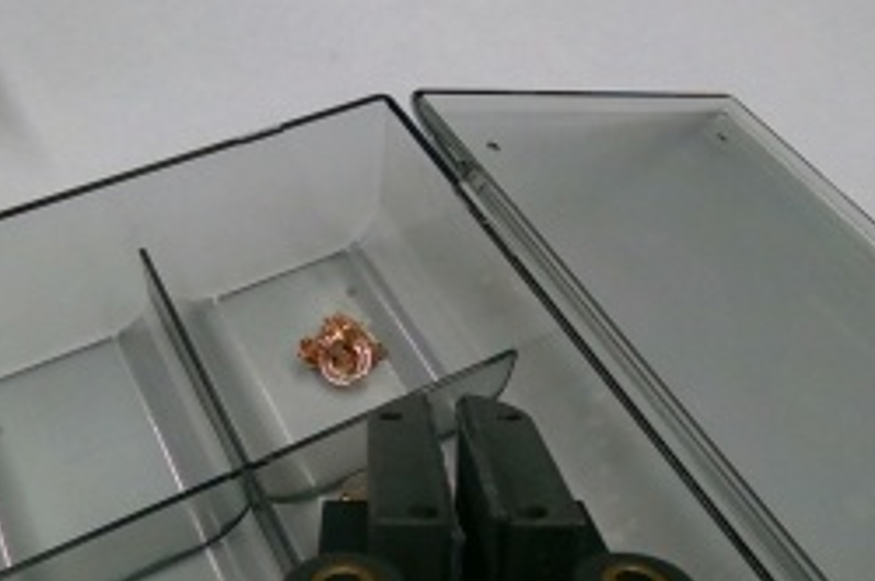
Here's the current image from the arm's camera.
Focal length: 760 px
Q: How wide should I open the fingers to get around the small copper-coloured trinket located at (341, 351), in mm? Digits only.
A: 16
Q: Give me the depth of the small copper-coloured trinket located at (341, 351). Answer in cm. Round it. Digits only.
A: 18
